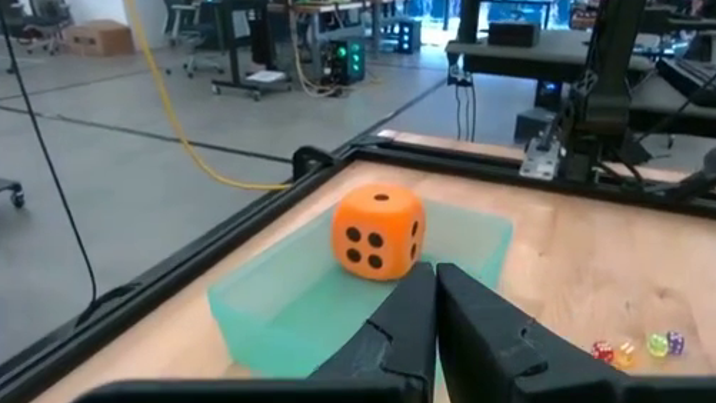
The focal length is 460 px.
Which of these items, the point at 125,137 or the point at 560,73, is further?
the point at 125,137

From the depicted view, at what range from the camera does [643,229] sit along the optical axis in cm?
58.6

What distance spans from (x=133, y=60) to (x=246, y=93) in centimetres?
186.3

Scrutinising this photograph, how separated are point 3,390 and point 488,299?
41.2 cm

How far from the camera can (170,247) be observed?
6.855 feet

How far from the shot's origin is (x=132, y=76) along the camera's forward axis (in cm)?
529.4

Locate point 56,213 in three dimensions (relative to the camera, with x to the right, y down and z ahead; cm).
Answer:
(-150.7, 6.1, 241.7)

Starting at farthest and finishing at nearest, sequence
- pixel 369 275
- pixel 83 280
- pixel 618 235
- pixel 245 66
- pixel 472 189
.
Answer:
pixel 245 66, pixel 83 280, pixel 472 189, pixel 618 235, pixel 369 275

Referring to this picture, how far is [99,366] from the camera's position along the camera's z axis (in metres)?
0.40

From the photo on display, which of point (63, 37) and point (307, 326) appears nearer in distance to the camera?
point (307, 326)

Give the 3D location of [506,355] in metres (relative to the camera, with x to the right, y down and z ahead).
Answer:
(0.021, 0.021, 0.063)

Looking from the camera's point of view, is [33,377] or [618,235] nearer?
[33,377]

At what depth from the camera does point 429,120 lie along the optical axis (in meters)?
3.59

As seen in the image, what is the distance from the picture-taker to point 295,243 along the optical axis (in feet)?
1.48

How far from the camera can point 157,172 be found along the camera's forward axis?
2.88 m

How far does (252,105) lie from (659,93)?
12.275ft

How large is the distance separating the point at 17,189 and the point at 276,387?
3047 mm

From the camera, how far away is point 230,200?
252.3cm

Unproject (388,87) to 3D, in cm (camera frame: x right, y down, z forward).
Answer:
(32.1, -118.7, 482.3)

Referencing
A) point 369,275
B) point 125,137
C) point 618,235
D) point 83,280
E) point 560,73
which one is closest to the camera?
point 369,275

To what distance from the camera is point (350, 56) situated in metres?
4.60

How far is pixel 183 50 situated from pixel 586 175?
5.83 meters

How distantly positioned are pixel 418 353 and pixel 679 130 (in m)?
1.07
